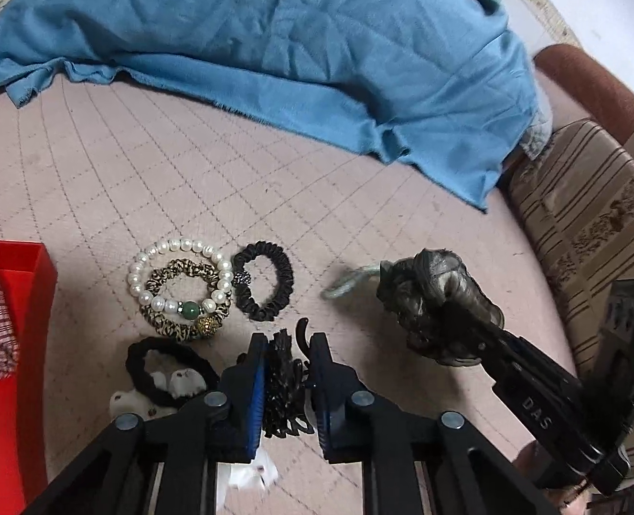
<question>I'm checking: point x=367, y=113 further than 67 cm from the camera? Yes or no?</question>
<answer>No</answer>
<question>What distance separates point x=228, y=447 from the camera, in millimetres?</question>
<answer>63 mm, roughly.</answer>
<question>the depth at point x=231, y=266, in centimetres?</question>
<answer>It's about 20.6 cm away.</answer>
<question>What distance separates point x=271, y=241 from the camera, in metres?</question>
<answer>Depth: 0.238 m.</answer>
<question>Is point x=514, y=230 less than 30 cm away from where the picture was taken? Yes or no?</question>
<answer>No</answer>
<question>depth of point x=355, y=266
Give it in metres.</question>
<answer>The depth is 0.262 m.</answer>
